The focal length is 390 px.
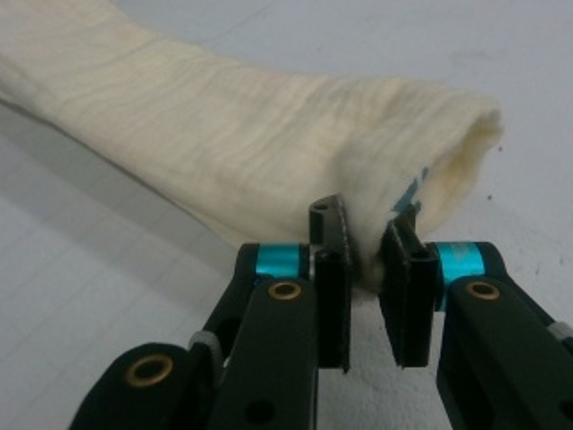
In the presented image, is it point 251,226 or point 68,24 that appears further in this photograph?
point 68,24

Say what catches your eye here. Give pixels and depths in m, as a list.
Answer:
- fabric [235,135]: 0.161 m

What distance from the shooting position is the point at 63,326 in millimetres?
134

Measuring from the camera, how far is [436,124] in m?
0.12

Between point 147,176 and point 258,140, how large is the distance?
0.159 ft

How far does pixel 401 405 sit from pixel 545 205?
9.6cm

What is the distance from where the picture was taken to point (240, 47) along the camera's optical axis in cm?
23.0

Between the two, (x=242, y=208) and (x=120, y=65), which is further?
(x=120, y=65)

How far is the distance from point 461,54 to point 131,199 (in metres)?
0.18

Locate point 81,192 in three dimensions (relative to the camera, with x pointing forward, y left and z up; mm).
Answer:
(171, 86, 9)

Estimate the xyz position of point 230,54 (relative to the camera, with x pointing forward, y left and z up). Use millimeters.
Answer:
(226, 32, 92)

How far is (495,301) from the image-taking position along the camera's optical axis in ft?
0.21

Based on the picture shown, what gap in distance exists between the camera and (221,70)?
189mm

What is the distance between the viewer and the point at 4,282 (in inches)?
5.81

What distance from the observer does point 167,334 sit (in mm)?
129

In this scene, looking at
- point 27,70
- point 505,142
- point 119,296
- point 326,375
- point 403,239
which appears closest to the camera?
point 403,239

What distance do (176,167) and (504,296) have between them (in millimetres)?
130

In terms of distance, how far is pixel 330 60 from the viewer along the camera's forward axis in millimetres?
215
